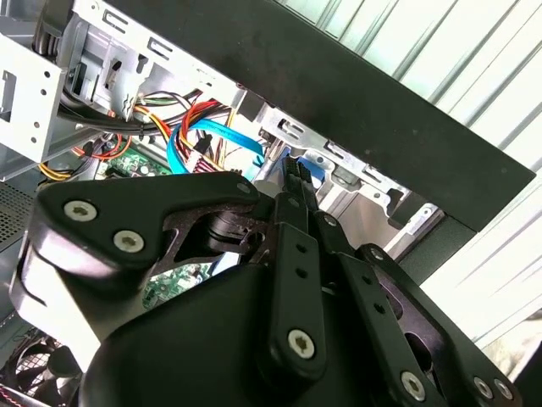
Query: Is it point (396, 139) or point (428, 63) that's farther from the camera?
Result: Point (428, 63)
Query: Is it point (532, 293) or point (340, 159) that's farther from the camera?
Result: Point (532, 293)
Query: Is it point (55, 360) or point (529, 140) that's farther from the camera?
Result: Point (55, 360)
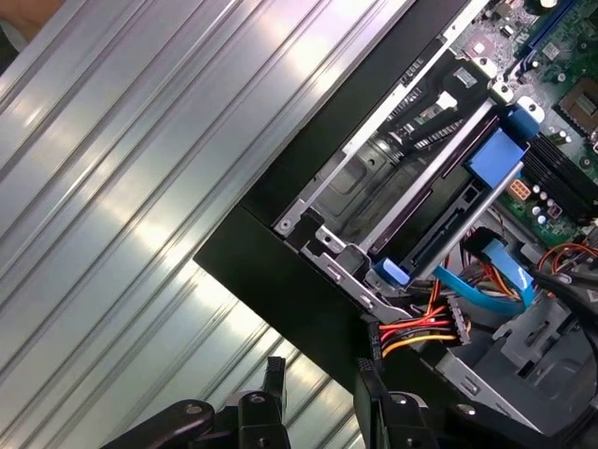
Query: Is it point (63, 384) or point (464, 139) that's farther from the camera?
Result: Point (63, 384)
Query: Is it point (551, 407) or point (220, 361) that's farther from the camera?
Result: Point (220, 361)
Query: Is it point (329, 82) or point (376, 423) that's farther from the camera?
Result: Point (329, 82)
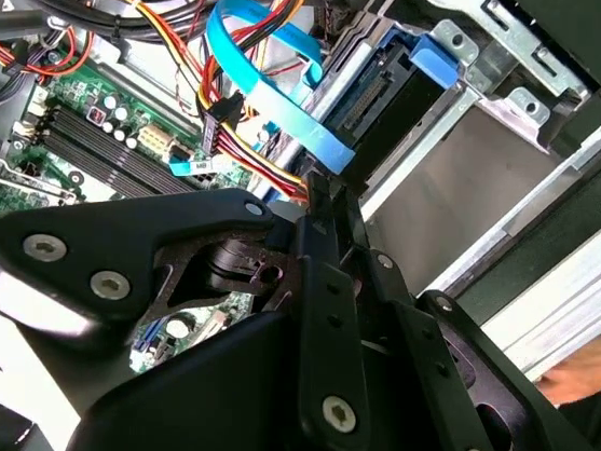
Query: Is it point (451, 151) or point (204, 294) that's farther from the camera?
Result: Point (451, 151)
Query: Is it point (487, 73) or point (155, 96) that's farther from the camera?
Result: Point (155, 96)
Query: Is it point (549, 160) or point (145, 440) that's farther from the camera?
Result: Point (549, 160)
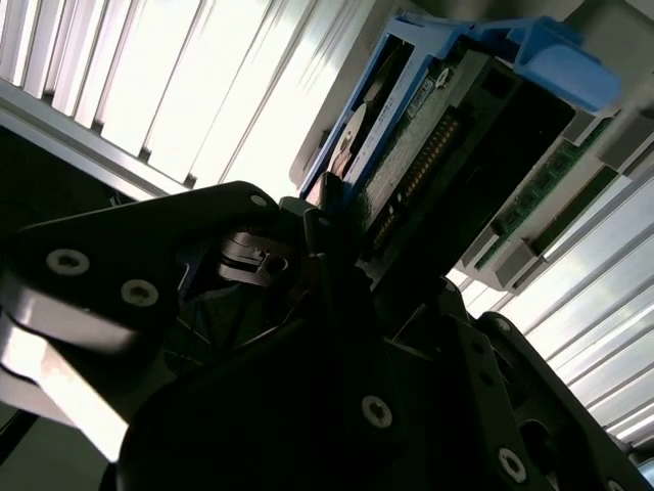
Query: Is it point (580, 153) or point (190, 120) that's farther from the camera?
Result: Point (190, 120)
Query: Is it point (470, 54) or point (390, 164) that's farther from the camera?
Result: Point (390, 164)
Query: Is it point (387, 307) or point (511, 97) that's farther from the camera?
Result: Point (387, 307)
